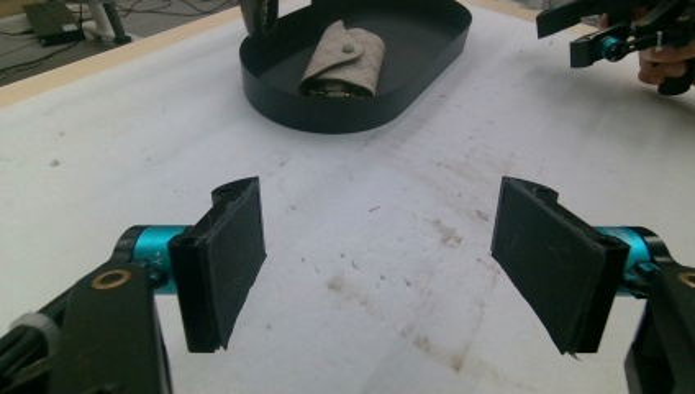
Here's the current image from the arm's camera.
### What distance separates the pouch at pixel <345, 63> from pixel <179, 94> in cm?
Approximately 14.3 cm.

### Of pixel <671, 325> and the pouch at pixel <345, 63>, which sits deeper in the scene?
The pouch at pixel <345, 63>.

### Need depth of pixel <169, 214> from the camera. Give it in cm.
Approximately 21.2 cm.

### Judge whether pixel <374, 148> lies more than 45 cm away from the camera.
No.

